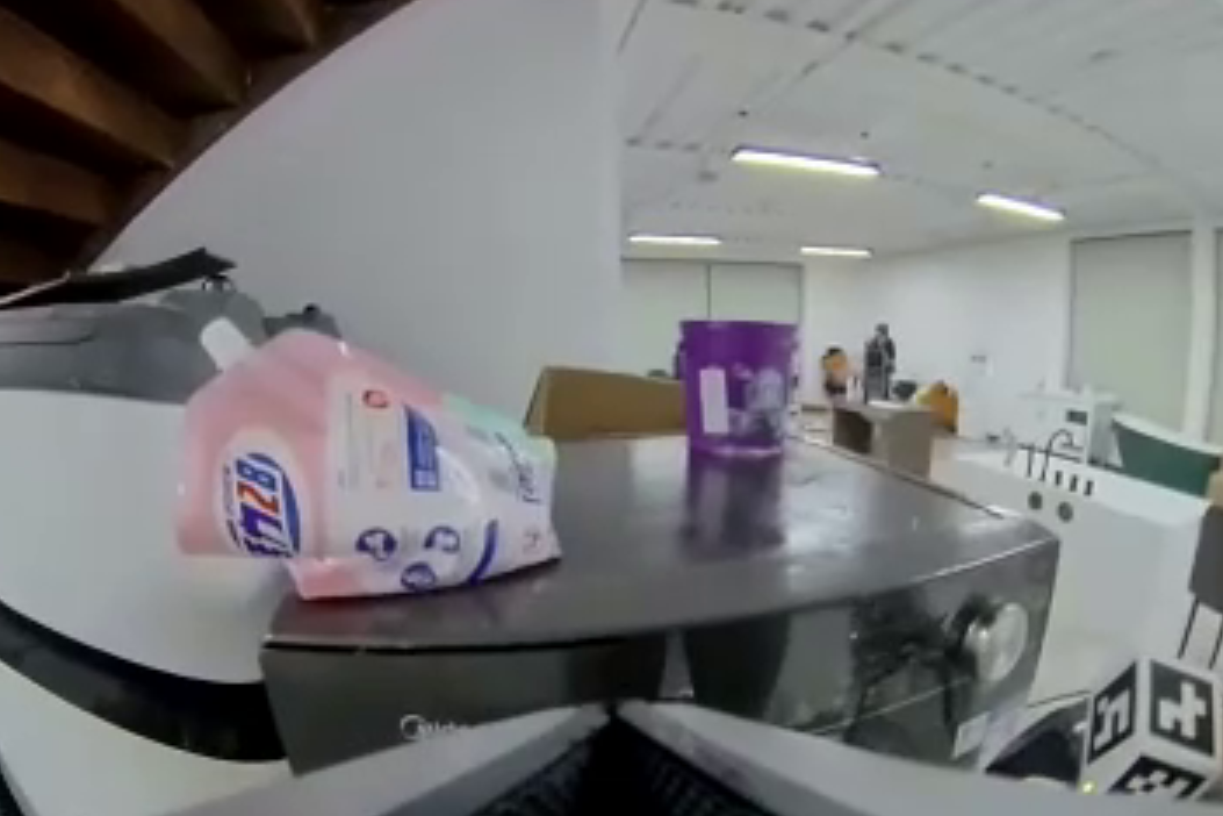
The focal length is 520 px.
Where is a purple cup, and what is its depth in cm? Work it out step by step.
Position in the image: (733, 357)
Edge pixels: (684, 390), (785, 390)
Size in pixels = 785 - 684 = 101 px
Physical size: about 13.0 cm
Distance = focal length * physical size / size in pixels = 520 * 13.0 / 101 = 66.9 cm
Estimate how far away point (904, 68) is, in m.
2.318
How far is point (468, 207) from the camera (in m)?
1.493
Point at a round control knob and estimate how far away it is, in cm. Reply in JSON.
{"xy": [994, 636], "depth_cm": 30.8}
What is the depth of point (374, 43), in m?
1.277
